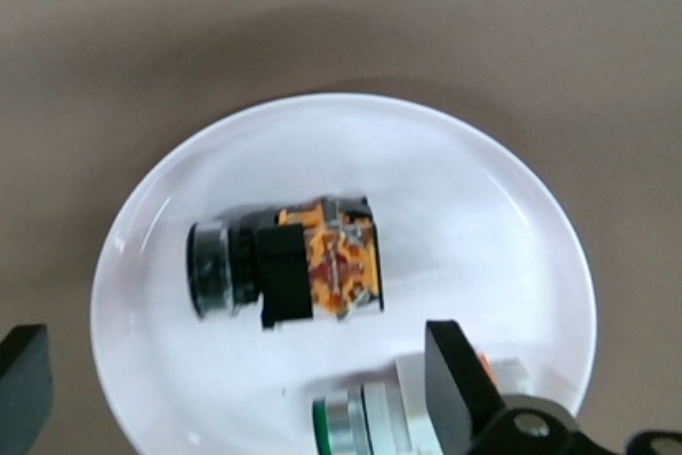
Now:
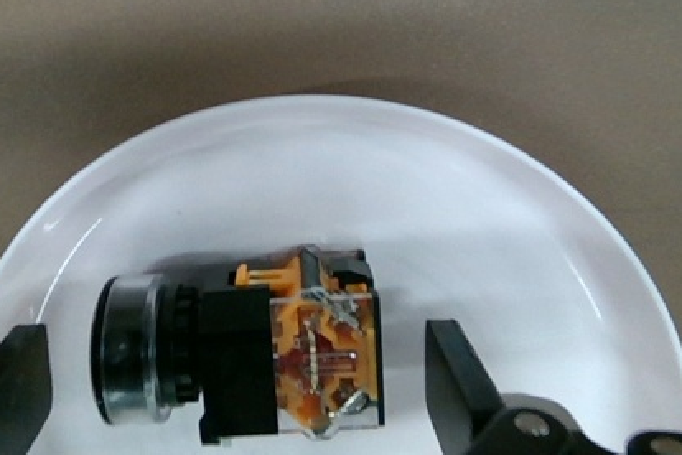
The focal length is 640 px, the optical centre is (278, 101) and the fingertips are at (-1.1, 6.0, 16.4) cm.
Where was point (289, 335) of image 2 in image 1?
[318, 254]
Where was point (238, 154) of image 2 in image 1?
[273, 135]
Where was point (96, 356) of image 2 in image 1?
[191, 273]
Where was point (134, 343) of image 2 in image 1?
[215, 264]
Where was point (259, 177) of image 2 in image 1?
[291, 149]
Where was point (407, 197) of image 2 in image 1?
[394, 157]
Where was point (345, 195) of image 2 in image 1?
[351, 158]
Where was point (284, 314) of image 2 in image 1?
[313, 240]
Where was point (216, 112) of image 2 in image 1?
[255, 109]
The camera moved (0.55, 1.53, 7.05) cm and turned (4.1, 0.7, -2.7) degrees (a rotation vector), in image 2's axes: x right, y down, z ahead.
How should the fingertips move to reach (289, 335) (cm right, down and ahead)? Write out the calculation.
In image 1: (318, 254)
Lens distortion: small
Without the rotation = (318, 254) rotated by (-4.1, -0.7, 2.7) degrees = (302, 305)
Disparity in y = 305 - 335 = -30 px
Pixels from centre = 305 - 101 = 204 px
Depth = (focal length * move down - pixels from centre * move ahead) / disparity = (640 * 1.53 - 204 * 7.05) / (-30) = (979.2 - 1438.2) / (-30) = -459 / (-30) = 15.3 cm
Right of the camera = (x - centre x) * depth / focal length = (289 - 278) * 15.3 / 640 = 0.3 cm
Down from the camera = (y - centre y) * depth / focal length = (335 - 101) * 15.3 / 640 = 5.6 cm
Offset = (right, down, depth) - fingertips = (0.3, 5.6, 15.3) - (-1.1, 6.0, 16.4) = (1.4, -0.4, -1.1) cm
Is that point where the fingertips would close? yes
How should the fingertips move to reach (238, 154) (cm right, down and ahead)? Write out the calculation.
In image 1: (273, 135)
Lens distortion: small
Without the rotation = (273, 135) rotated by (-4.1, -0.7, 2.7) degrees = (262, 181)
Disparity in y = 181 - 154 = 27 px
Pixels from centre = 181 - 101 = 80 px
Depth = (focal length * move down - pixels from centre * move ahead) / disparity = (640 * 1.53 - 80 * 7.05) / 27 = (979.2 - 564) / 27 = 415.2 / 27 = 15.4 cm
Right of the camera = (x - centre x) * depth / focal length = (238 - 278) * 15.4 / 640 = -1.0 cm
Down from the camera = (y - centre y) * depth / focal length = (154 - 101) * 15.4 / 640 = 1.3 cm
Offset = (right, down, depth) - fingertips = (-1.0, 1.3, 15.4) - (-1.1, 6.0, 16.4) = (0.1, -4.7, -1.0) cm
Is that point where the fingertips would close? no
